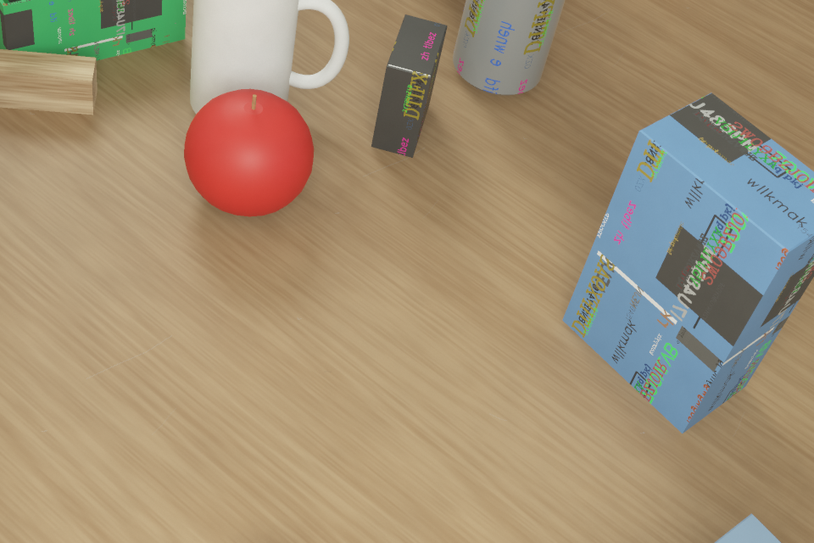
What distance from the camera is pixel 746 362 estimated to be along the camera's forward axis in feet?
2.401

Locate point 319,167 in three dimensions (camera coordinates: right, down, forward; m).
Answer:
(-0.060, -0.071, 0.846)

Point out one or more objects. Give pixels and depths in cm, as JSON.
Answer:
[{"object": "box", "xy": [697, 260], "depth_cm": 67.4}]

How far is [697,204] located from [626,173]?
0.049 metres

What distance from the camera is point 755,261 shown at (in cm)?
64.3

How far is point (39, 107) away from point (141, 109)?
68mm

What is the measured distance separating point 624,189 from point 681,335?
0.299 feet

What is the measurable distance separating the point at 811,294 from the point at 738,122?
0.680 ft

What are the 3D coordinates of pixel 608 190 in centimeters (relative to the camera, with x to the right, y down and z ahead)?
(14.4, -5.8, 87.9)

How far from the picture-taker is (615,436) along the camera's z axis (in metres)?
0.736

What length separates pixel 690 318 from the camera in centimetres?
69.8

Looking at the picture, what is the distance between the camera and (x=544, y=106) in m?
0.929

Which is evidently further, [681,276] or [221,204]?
[221,204]

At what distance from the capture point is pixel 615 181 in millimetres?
886

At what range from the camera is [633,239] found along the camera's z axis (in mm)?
707

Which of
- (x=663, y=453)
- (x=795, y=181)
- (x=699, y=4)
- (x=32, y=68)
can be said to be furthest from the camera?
(x=699, y=4)

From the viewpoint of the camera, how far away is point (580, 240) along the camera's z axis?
841mm

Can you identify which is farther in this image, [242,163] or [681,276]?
[242,163]
